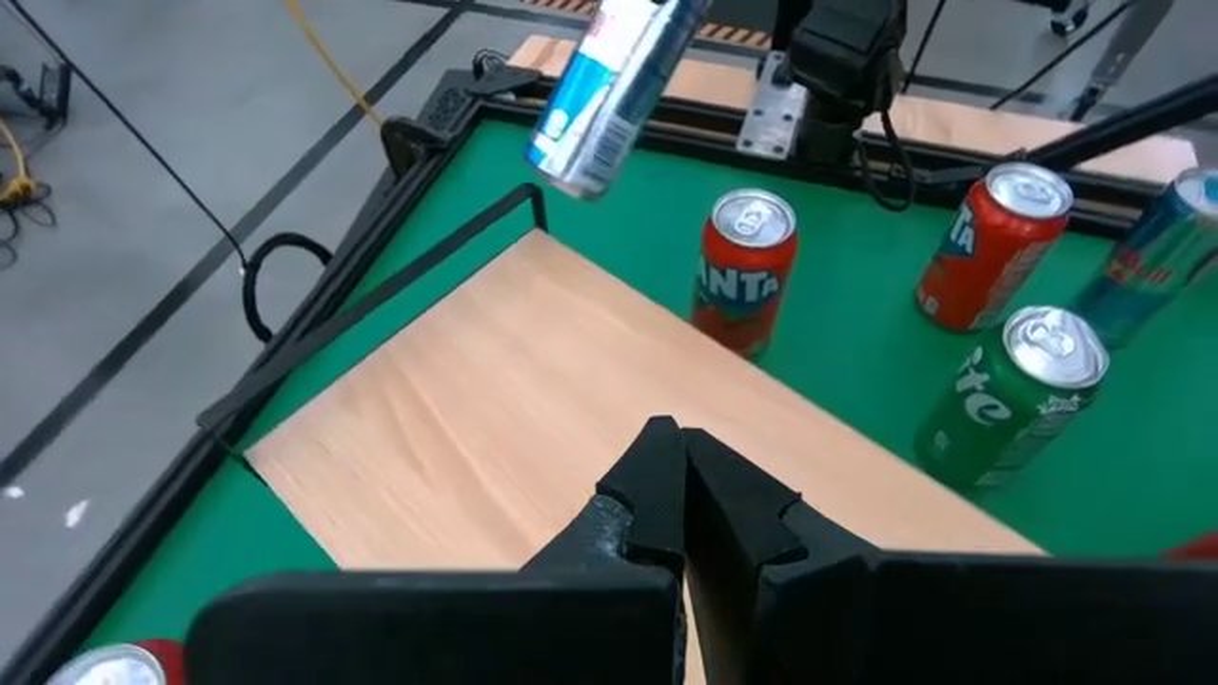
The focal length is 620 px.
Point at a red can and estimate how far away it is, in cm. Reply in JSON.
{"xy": [750, 240], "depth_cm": 39.3}
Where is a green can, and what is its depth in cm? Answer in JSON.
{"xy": [1030, 373], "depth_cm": 33.1}
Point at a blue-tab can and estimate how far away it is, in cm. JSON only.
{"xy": [636, 40], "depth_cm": 30.8}
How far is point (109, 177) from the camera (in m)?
1.971
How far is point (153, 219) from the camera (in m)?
1.844
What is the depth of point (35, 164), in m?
2.015
